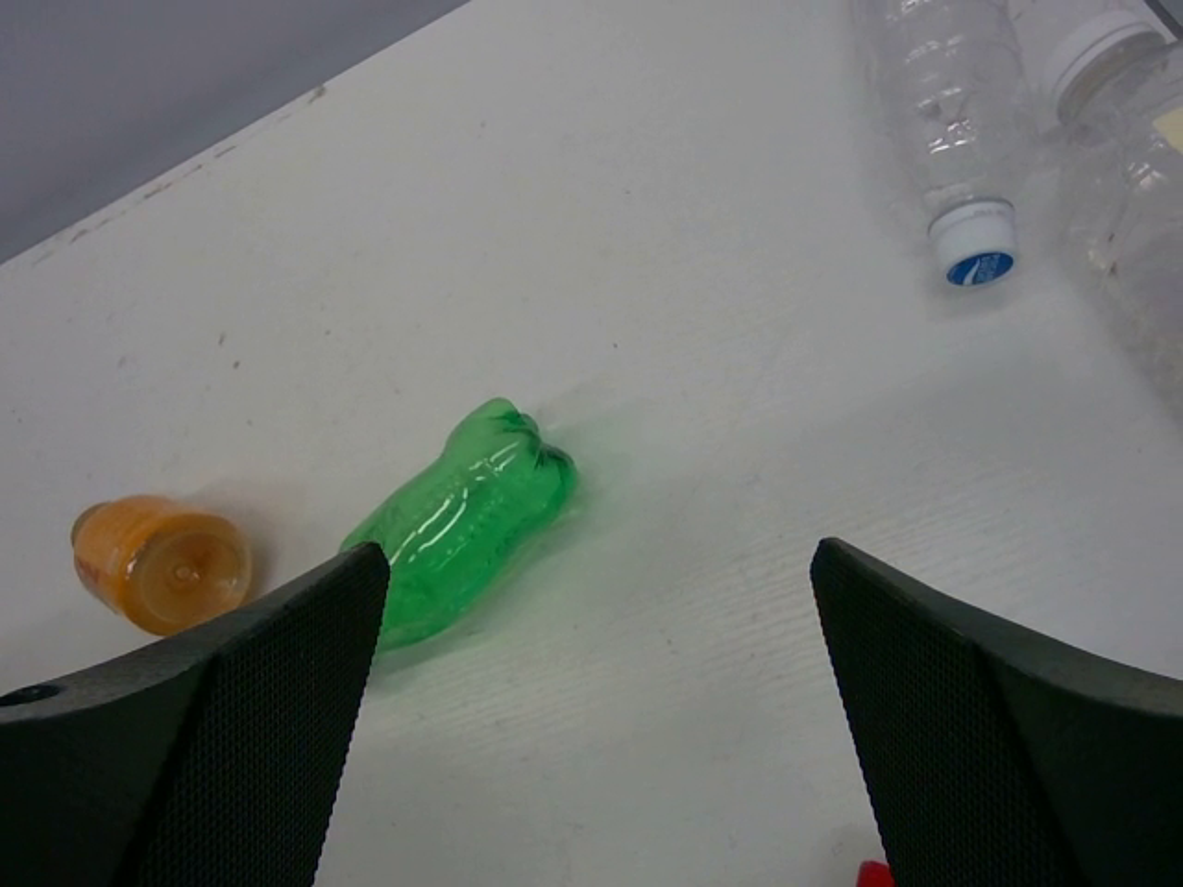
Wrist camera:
Imagine showing someone this image flipped left-to-right; which object would they see farther right, the small orange bottle seen at 167,562 or the green bottle seen at 450,527?
Answer:
the small orange bottle
If the green bottle seen at 450,527 were nudged slightly to the left from the camera's view, would the green bottle seen at 450,527 and the small orange bottle seen at 167,562 end up closer together or further apart?
Answer:
closer together
